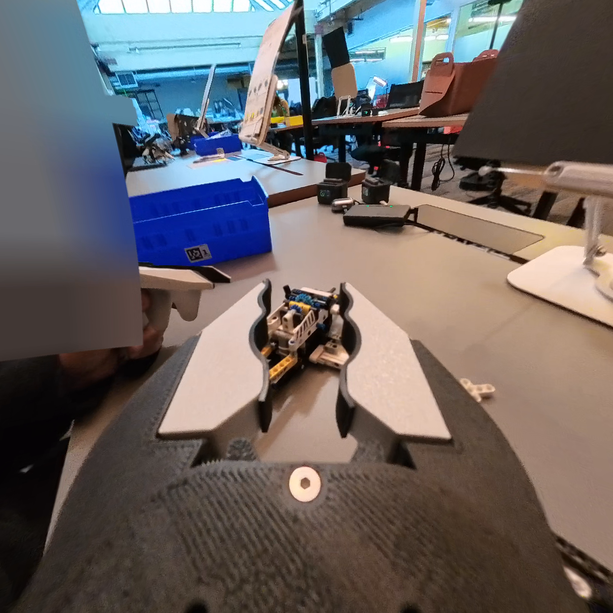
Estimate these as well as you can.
Query: the surface at (592, 399) further than 15 inches from cam
Reply YES or NO.
Result: NO.
Query: the surface at (64, 443) further than 6 inches from cam
Reply YES or NO.
Result: YES.
Query: the surface at (277, 109) further than 220 inches from cam
Reply YES or NO.
Result: NO.
Query: the surface at (357, 328) further than 7.3 inches from cam
Reply YES or NO.
Result: NO.
Query: the surface at (157, 26) further than 360 inches from cam
Reply YES or NO.
Result: NO.
Query: the surface at (470, 128) further than 27 inches from cam
Reply YES or NO.
Result: NO.
Query: the depth at the surface at (16, 424)?
Result: 9.8 inches.
Query: In the actual world, the surface at (64, 443) is how far from the surface at (592, 399)?
Result: 22.3 inches.
